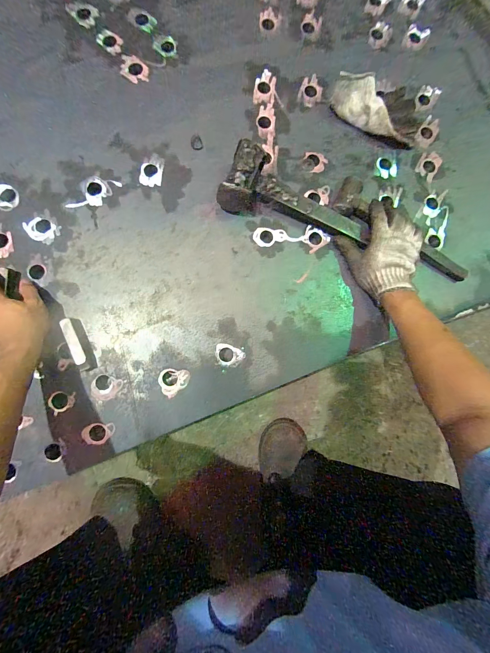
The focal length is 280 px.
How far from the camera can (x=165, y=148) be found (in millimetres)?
487

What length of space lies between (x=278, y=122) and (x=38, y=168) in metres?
0.43

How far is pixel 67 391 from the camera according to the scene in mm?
441

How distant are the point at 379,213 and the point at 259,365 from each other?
32.5 centimetres

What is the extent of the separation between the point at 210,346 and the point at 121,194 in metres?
0.30

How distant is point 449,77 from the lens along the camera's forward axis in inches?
21.40

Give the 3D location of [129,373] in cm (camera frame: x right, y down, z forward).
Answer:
(-18.9, 7.6, 45.1)

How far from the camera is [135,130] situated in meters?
0.48

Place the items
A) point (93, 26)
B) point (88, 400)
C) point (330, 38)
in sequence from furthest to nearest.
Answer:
point (330, 38) > point (93, 26) > point (88, 400)

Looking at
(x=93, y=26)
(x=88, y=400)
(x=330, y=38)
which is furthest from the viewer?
(x=330, y=38)

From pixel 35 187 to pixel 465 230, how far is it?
2.499ft

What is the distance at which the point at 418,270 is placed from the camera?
0.52m

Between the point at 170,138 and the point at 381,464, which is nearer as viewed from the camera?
the point at 170,138

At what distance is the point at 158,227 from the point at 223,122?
0.23 meters

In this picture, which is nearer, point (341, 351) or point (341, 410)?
point (341, 351)

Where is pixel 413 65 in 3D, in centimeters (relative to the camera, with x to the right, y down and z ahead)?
(33.2, -51.6, 54.6)

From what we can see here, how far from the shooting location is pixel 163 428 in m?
0.44

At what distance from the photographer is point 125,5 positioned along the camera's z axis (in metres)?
0.50

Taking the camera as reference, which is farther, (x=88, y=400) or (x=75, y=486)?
(x=75, y=486)

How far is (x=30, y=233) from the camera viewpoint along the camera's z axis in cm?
45.5

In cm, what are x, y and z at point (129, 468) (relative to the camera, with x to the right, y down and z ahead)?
(-24.0, 29.6, 57.6)

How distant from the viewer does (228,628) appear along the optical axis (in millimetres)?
222

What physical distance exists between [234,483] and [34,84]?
812mm
